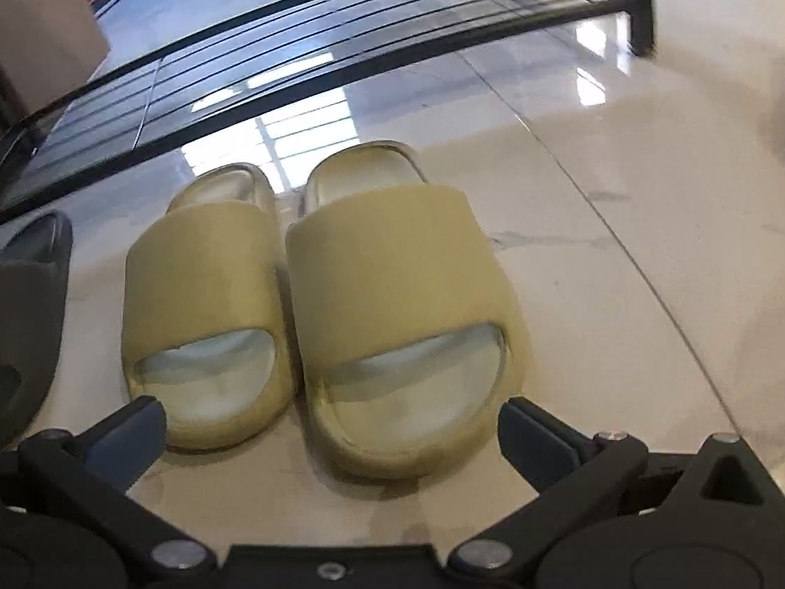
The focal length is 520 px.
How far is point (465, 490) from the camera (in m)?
0.196
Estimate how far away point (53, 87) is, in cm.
77.5
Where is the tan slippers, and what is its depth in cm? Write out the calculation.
Location: (323, 304)
Endpoints: (294, 325), (516, 295)
Apparent size = sqrt((516 - 294)^2 + (325 - 295)^2) = 224 px
True size ≈ 10.2 cm
Depth = focal length * true size / apparent size = 520 * 10.2 / 224 = 23.7 cm
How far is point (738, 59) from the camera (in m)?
0.350
